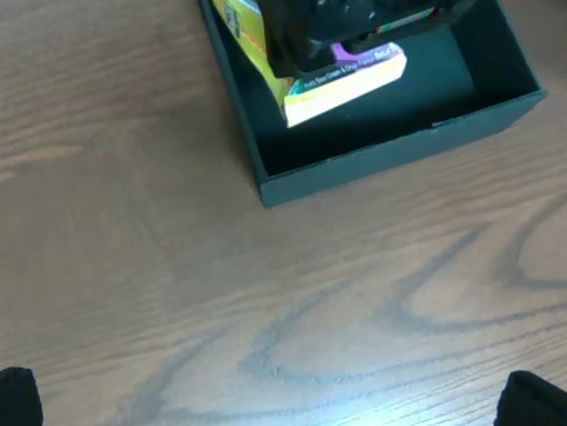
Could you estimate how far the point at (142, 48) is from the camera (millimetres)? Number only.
432

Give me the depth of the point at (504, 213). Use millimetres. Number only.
402

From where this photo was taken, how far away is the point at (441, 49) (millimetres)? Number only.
426

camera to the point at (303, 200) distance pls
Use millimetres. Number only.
405

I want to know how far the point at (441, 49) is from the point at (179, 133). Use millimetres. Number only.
232

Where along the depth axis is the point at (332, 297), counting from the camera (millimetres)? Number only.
391

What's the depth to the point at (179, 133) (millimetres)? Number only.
417

